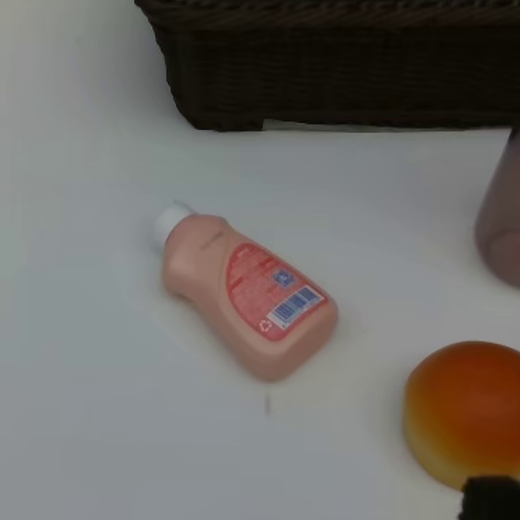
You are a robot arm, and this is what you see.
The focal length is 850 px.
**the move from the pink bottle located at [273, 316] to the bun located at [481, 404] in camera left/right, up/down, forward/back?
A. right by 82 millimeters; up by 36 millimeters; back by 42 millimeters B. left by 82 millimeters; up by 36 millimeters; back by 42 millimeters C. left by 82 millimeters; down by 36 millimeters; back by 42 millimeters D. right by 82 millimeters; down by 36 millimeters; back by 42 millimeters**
D

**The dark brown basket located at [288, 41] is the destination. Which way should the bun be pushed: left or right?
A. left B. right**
A

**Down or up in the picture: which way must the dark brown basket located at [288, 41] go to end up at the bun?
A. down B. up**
A

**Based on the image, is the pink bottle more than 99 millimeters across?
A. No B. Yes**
A

